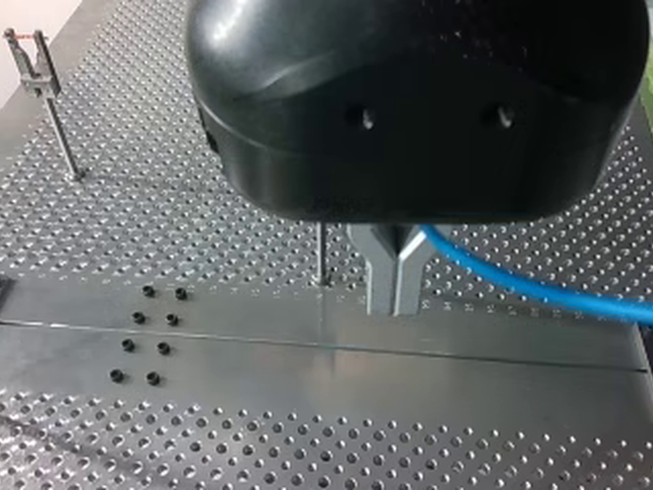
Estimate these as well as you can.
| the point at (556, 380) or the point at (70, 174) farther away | The point at (70, 174) |
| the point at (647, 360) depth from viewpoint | 52.6 cm |
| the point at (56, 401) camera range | 50.2 cm |
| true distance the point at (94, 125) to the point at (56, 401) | 37.4 cm |
